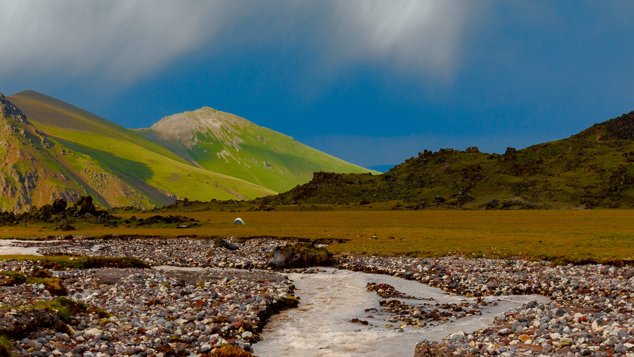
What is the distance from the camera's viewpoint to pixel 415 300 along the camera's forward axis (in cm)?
3417

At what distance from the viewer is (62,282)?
37.1 m

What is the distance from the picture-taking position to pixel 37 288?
32.3 metres

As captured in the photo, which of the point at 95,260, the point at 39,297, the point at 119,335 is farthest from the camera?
the point at 95,260

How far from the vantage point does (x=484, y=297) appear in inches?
1375

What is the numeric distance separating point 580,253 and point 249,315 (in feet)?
110

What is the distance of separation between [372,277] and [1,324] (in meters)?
28.5

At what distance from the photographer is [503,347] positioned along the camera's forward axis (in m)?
18.9

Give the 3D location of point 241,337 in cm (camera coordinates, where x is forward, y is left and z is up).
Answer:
(2487, 289, -620)

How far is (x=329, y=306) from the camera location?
33.6 m

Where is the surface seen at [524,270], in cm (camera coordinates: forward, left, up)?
(4432, -1436, -647)

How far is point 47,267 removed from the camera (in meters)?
45.5

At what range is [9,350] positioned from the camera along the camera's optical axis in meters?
19.4

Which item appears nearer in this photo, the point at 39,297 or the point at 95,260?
the point at 39,297

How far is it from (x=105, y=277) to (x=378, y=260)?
2330cm

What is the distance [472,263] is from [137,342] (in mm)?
32472

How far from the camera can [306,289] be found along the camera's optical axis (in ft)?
133

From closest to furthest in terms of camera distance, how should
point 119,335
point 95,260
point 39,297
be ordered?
point 119,335 → point 39,297 → point 95,260

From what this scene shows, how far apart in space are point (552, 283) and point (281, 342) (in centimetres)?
1986

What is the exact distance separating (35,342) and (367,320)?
45.3 feet

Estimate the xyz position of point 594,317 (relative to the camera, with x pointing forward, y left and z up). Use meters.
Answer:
(24.43, -10.64, -5.36)

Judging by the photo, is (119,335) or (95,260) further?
(95,260)

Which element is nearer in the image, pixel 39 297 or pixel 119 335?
pixel 119 335
